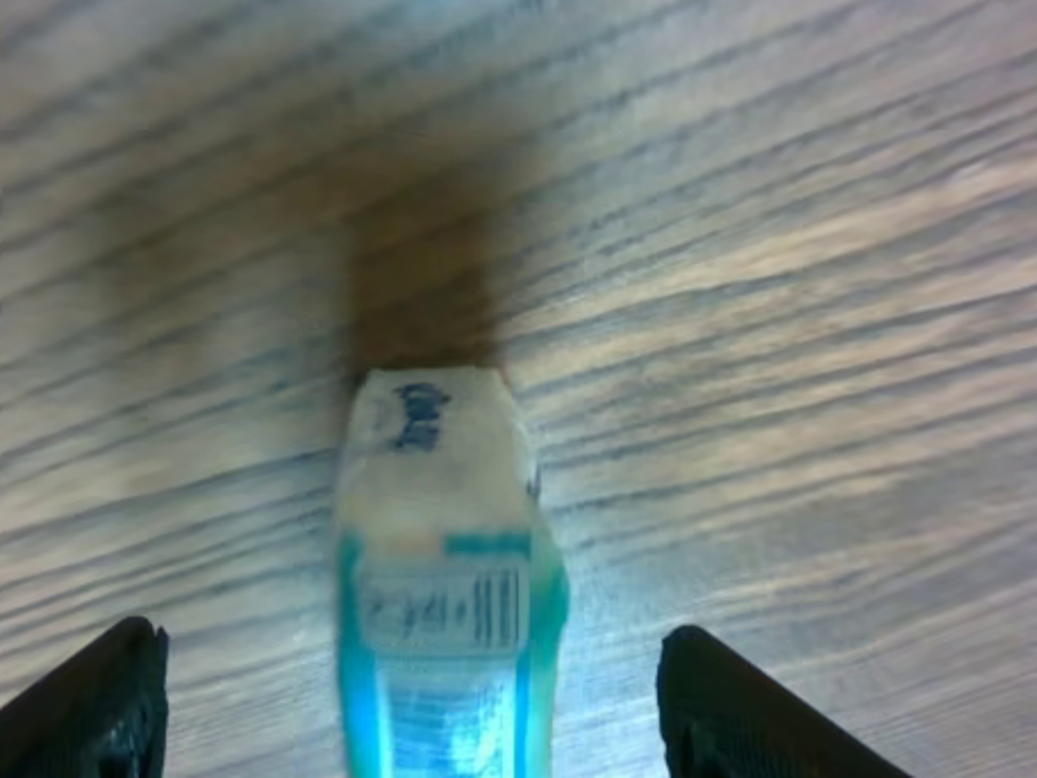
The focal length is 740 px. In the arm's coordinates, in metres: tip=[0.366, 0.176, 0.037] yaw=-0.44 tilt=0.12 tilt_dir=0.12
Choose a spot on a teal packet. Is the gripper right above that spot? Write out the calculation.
Teal packet: at (451, 574)
Where the gripper would land: (430, 661)
Gap right in the image: about 0.001 m
Gap up in the image: about 0.018 m
Image right, in the arm's axes = (cos(yaw), sin(yaw)) = (cos(-0.44), sin(-0.44)) = (0.905, -0.426)
Image up, in the arm's axes = (-sin(yaw), cos(yaw)) = (0.426, 0.905)
Move = gap right * image right + gap up * image up = 0.001 * (0.905, -0.426) + 0.018 * (0.426, 0.905) = (0.009, 0.016) m
Goal = tip + move = (0.366, 0.176) + (0.009, 0.016) = (0.375, 0.192) m
Length of the move = sqrt(0.009^2 + 0.016^2) = 0.018 m
Lined up (within 0.02 m)? 0.018 < 0.02, so yes
